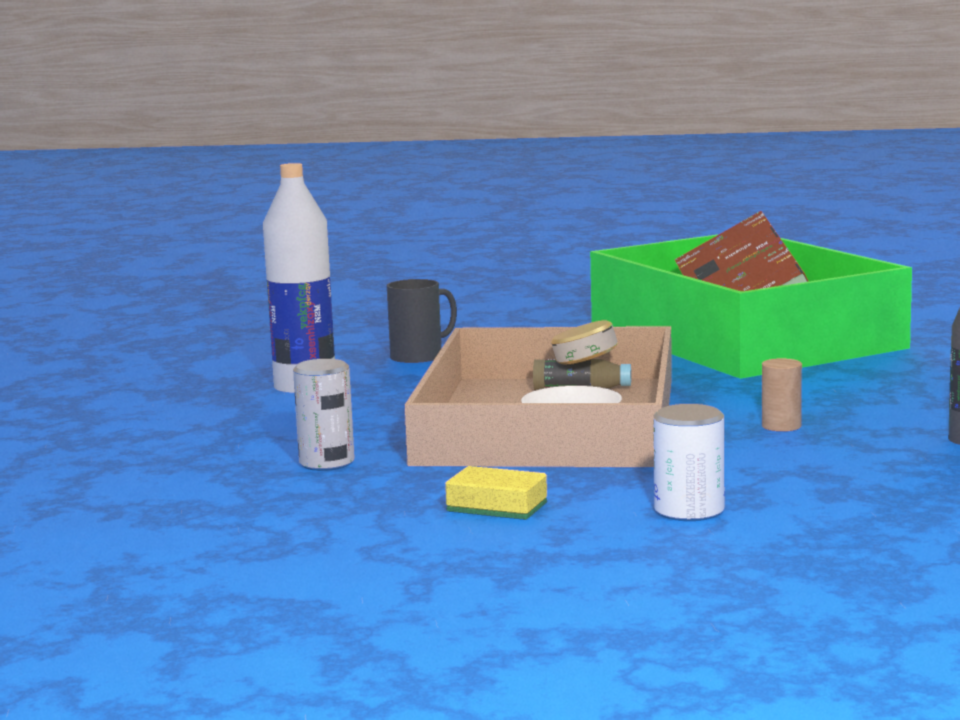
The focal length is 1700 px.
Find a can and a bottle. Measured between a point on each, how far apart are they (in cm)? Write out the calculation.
Can: pixel (323, 414), depth ≈ 199.1 cm
Bottle: pixel (297, 278), depth ≈ 232.7 cm
Gap in the image plane ≈ 18.7 cm
Depth gap = 232.7 − 199.1 = 33.6 cm
Distance = √(gap in the image plane² + depth gap²) = √(18.7² + 33.6²) = 38.5 cm
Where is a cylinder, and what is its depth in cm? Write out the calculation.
Position in the image: (781, 394)
Opposite edges: (782, 359), (782, 431)
Apparent size = 431 − 359 = 72 px
Real size ≈ 8.9 cm
Depth = focal length × real size ÷ apparent size = 1700 × 8.9 ÷ 72 = 210.1 cm
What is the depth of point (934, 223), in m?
3.49
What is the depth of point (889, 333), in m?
2.46
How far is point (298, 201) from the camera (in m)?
2.32
